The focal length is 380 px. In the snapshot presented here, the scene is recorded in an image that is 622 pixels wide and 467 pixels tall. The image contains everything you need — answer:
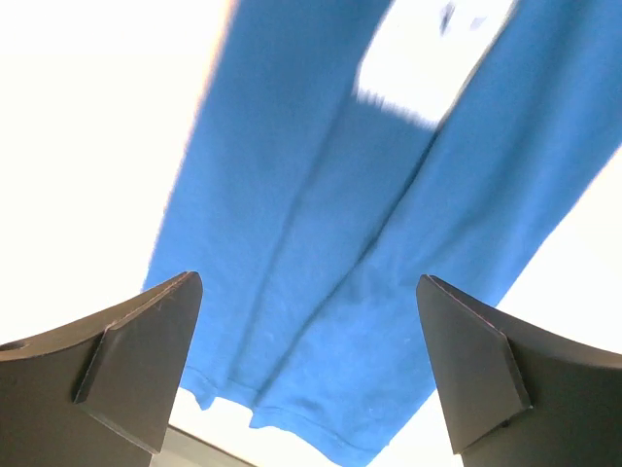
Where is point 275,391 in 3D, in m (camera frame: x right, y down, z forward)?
(-0.030, 0.131, 0.313)

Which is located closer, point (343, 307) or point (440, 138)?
point (440, 138)

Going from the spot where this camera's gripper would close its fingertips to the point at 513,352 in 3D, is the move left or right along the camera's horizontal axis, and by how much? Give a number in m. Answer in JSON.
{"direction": "right", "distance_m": 0.043}

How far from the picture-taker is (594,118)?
0.651ft

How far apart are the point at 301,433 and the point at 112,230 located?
0.761ft

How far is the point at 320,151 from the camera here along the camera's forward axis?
221 mm

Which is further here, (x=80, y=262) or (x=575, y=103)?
(x=80, y=262)

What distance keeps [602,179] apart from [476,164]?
7.1 centimetres

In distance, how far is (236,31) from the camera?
0.197 metres

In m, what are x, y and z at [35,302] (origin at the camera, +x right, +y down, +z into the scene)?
(-0.221, 0.055, 0.300)

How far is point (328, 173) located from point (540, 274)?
152 millimetres

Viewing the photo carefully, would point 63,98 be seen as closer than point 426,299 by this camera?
No

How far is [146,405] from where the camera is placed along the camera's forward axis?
9.9cm

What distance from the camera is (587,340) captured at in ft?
0.862

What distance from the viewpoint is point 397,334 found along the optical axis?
0.276m

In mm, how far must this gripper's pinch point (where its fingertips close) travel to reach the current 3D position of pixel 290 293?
123

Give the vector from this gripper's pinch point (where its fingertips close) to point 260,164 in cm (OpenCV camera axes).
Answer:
(-2.8, -5.9, 7.9)

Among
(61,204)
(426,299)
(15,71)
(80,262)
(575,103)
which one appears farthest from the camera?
(80,262)

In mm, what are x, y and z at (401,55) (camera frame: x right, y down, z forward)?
(46, -90, 193)

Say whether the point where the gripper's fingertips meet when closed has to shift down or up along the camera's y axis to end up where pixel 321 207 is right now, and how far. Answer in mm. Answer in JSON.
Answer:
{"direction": "up", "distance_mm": 34}

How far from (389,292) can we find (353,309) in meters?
0.029

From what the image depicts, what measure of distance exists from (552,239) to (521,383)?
0.194 m

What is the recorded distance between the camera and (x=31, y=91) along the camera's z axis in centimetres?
22.2

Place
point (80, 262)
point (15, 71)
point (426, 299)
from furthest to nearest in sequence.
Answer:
point (80, 262), point (15, 71), point (426, 299)

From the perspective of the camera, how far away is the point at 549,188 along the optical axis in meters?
0.218

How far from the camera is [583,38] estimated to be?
7.15 inches

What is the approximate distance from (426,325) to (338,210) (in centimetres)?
11.7
